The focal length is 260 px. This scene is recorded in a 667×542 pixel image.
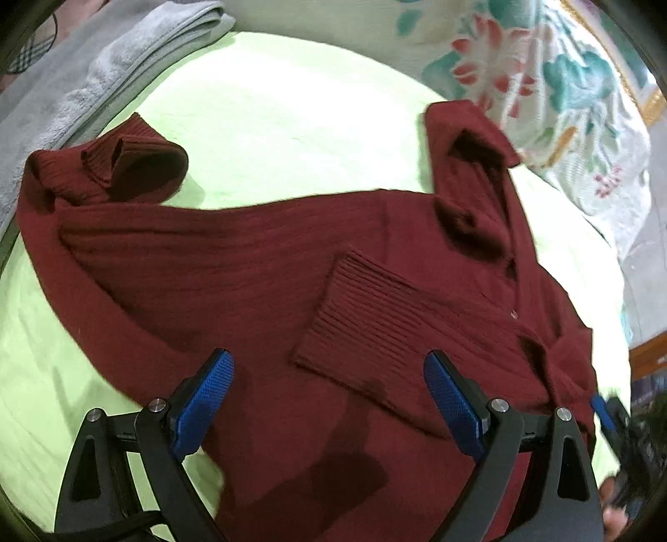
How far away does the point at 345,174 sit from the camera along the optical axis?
206 mm

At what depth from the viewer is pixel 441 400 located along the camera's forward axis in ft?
0.288

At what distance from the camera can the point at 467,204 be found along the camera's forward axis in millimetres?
218

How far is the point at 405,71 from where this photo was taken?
29.8cm

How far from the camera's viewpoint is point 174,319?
0.123 metres

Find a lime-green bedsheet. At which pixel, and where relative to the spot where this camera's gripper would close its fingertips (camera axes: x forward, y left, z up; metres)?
(292, 104), offset (0.081, 0.037, 0.209)

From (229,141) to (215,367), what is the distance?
0.179m

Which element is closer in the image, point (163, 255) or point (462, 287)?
point (163, 255)

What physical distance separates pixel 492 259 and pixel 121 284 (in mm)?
301

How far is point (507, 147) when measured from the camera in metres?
0.270

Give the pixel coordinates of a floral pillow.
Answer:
(542,83)

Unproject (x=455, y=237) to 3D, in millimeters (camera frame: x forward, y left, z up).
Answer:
(213, -116, 38)

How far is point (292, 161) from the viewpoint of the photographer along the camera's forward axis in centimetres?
19.4

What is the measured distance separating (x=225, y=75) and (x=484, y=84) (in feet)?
1.289

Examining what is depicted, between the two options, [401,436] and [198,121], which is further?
[198,121]

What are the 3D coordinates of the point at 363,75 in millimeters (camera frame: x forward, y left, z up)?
(262, -45, 274)

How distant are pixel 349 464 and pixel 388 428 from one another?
0.033 m

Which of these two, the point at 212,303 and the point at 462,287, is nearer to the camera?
the point at 212,303

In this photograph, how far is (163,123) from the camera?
0.165m
